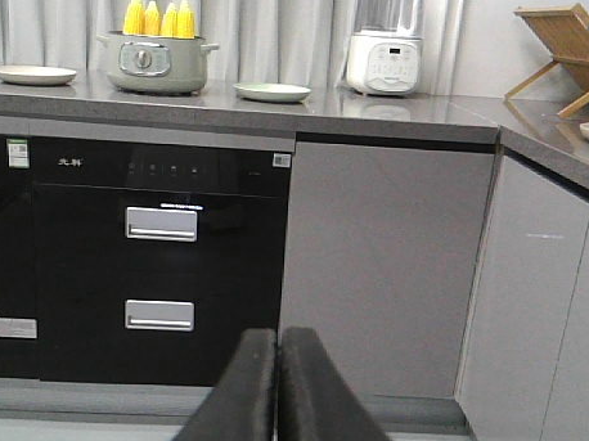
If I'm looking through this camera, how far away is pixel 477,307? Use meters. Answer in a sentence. Its depth is about 1.54 m.
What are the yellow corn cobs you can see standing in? The grey-green pot
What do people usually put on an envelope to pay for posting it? A postage stamp
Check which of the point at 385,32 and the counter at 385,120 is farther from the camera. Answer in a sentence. The point at 385,32 is the more distant one.
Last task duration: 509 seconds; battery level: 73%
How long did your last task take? 509 seconds
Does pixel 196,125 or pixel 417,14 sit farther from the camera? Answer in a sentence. It would be pixel 417,14.
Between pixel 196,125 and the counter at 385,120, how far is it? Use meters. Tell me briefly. Approximately 0.42 m.
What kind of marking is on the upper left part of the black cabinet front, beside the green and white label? Small pale Chinese characters
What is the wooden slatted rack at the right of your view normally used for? Holding or drying dishes
